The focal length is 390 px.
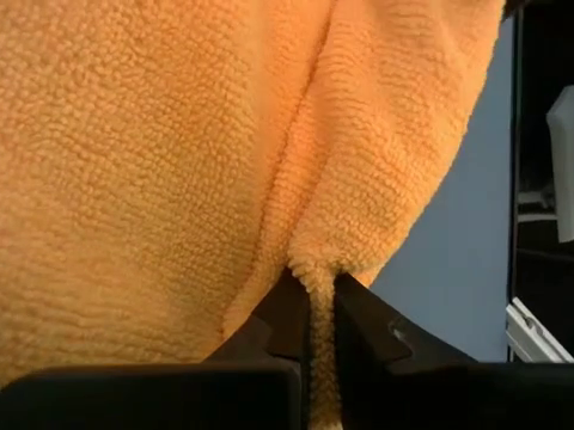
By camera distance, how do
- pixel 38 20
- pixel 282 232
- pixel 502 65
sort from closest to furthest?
1. pixel 38 20
2. pixel 282 232
3. pixel 502 65

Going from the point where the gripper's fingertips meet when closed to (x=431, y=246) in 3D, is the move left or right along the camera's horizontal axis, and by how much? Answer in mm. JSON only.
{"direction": "right", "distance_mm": 63}

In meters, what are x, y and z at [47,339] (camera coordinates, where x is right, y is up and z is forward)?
(-0.050, -0.026, 0.079)

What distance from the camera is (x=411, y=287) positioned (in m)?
0.183

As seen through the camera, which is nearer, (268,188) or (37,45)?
(37,45)

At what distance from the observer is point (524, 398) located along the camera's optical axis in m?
0.035

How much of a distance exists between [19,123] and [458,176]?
0.624 feet

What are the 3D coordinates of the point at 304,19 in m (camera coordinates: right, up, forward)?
(0.005, 0.061, 0.120)

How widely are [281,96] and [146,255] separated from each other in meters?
0.060

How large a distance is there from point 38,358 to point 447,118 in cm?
12.1

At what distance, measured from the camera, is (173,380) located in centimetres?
3.4

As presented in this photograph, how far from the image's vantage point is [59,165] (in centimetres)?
8.0

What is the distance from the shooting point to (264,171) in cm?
11.2

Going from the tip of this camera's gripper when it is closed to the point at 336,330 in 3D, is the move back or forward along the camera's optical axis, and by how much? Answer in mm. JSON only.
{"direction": "back", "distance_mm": 26}

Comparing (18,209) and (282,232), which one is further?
(282,232)

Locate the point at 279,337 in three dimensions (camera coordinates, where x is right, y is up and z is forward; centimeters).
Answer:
(-0.1, -2.1, 6.6)

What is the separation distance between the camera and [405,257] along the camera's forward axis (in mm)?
176

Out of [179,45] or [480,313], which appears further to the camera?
[480,313]

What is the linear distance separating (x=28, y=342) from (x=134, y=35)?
70 millimetres

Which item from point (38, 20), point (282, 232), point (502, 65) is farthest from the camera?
point (502, 65)

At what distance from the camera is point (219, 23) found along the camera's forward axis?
0.097 metres

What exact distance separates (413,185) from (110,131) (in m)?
0.079

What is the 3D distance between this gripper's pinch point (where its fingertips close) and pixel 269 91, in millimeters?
58

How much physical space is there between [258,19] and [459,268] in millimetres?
171

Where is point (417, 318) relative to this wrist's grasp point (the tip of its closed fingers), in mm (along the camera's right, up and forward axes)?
(56, -30, 80)

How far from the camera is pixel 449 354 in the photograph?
0.061 metres

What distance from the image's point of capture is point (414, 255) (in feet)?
0.594
